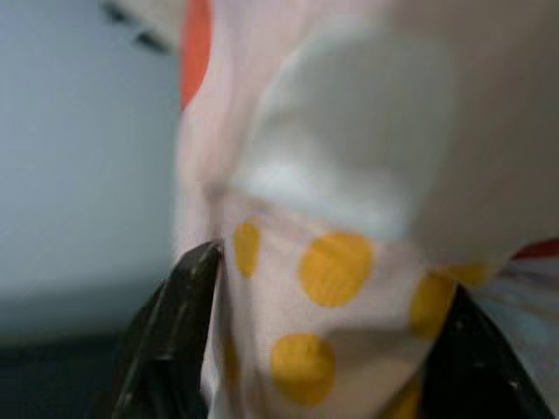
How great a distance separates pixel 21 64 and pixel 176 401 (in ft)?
1.399

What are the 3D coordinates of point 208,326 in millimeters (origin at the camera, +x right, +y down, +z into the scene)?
(-18, 28, 85)

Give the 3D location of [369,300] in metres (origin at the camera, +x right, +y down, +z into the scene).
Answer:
(0.017, 0.018, 0.070)

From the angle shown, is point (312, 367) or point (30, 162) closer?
point (312, 367)

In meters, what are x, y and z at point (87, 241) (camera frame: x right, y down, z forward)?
(-0.266, 0.045, 0.484)

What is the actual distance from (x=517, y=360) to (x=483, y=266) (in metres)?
0.018

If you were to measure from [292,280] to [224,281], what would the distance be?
23 millimetres

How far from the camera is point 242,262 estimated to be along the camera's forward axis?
0.281 ft

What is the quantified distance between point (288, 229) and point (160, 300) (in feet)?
0.107

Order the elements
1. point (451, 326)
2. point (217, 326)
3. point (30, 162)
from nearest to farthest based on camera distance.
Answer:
point (451, 326) < point (217, 326) < point (30, 162)

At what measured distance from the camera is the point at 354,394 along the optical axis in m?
0.070

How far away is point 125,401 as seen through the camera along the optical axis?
0.062m

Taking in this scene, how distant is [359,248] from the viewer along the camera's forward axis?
7.1 centimetres

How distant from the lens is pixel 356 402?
70 millimetres

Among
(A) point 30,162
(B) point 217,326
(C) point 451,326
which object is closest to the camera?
(C) point 451,326

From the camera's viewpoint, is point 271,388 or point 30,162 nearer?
point 271,388

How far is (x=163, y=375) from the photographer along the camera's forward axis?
0.068 metres

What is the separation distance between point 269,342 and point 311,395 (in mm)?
13

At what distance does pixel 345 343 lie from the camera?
0.071m

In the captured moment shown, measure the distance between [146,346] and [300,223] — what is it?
0.040 metres

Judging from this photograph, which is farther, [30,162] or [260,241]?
[30,162]

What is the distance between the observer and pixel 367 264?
7.0 cm

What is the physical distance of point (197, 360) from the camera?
75 millimetres
